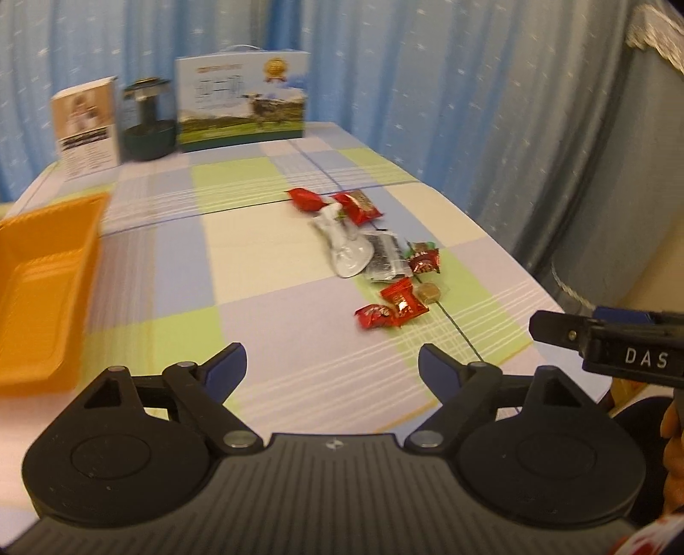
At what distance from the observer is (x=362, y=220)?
0.422 m

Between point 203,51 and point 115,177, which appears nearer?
point 115,177

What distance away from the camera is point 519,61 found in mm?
746

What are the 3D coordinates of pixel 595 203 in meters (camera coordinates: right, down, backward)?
(0.980, -0.251, -0.878)

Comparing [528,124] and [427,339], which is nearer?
[427,339]

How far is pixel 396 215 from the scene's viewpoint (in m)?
0.460

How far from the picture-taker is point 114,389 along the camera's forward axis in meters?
0.075

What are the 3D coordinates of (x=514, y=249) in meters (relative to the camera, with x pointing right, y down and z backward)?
(0.743, -0.084, -1.161)

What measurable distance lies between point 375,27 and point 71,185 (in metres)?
0.829

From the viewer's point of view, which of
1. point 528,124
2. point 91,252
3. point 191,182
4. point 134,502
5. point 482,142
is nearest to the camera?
point 134,502

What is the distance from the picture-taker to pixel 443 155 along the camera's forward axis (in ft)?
3.300

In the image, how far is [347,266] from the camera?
36.0 centimetres

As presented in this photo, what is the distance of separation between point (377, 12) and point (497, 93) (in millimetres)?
489

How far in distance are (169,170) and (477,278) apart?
53.3cm

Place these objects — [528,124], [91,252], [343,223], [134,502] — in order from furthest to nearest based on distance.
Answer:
[528,124]
[343,223]
[91,252]
[134,502]

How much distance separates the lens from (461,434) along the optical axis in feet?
0.202

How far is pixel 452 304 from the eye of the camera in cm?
33.2

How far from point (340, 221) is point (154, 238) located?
241 mm

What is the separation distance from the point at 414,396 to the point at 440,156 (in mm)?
951

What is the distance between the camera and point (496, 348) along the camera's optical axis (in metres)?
0.289

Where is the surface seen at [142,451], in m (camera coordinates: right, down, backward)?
(-0.039, 0.037, -0.049)

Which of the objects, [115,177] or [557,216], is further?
[557,216]

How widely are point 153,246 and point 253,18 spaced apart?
62.5cm
